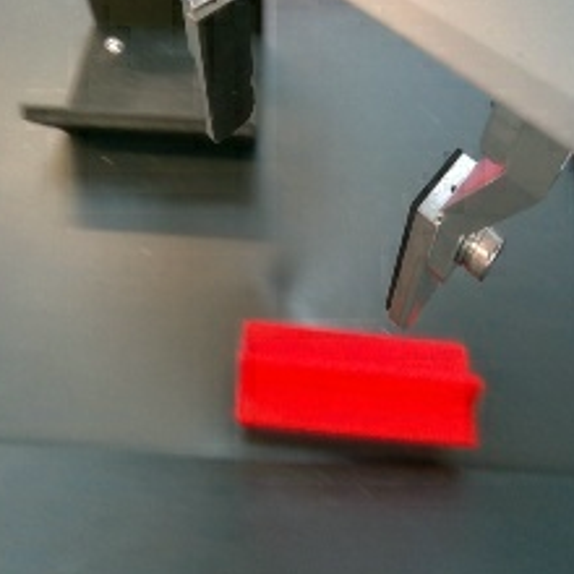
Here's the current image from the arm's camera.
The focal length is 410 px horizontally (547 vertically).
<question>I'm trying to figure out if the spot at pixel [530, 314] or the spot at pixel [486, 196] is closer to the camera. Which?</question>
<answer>The spot at pixel [486, 196] is nearer.</answer>
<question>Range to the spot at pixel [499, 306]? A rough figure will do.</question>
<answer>0.22 m from the camera.</answer>
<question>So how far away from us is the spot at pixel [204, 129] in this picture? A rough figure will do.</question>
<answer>I'd estimate 0.21 m.</answer>
